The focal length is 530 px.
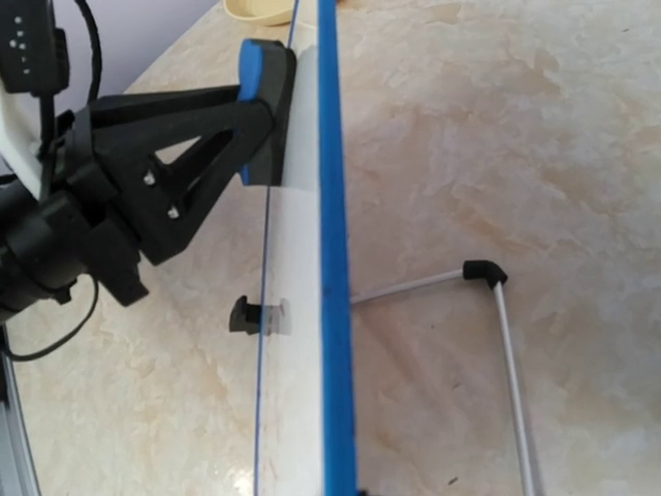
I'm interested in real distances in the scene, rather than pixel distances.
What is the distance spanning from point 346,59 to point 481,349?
285 mm

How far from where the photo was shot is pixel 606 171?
0.923 feet

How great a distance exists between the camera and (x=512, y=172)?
311 mm

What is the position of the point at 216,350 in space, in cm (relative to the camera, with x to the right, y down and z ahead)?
(-7.5, 7.0, 35.4)

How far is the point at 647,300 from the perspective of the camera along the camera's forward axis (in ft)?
0.782

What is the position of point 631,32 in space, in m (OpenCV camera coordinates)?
(0.210, -0.148, 0.316)

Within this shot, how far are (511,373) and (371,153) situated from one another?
0.189 metres

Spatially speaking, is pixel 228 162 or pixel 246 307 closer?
pixel 228 162

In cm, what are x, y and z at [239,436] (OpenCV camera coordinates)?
(-5.3, 11.6, 31.3)

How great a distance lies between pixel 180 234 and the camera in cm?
24.1

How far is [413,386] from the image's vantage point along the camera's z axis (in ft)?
0.909

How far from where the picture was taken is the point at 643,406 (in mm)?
217

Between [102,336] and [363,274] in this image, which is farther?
[102,336]

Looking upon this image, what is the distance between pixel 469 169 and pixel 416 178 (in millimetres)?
36

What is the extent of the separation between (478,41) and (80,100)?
52.3 centimetres

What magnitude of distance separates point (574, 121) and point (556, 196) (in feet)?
0.187

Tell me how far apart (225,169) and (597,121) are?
8.87 inches

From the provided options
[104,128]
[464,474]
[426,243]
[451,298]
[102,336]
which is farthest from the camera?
[102,336]

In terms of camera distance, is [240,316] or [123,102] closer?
[123,102]

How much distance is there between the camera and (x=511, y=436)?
0.240m

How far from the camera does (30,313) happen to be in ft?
1.623

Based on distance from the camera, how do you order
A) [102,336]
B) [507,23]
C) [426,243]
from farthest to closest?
[102,336]
[507,23]
[426,243]

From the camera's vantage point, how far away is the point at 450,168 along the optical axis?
0.334 metres
